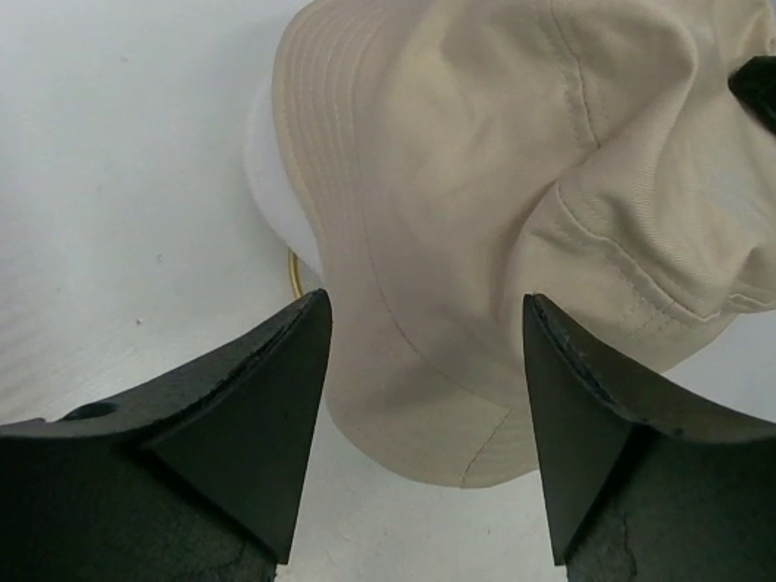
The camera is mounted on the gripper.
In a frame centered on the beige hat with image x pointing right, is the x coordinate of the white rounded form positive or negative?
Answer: negative
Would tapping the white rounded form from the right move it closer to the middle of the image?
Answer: no
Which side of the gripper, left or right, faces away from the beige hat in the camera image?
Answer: left
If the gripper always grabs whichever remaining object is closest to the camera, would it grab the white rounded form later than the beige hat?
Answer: yes
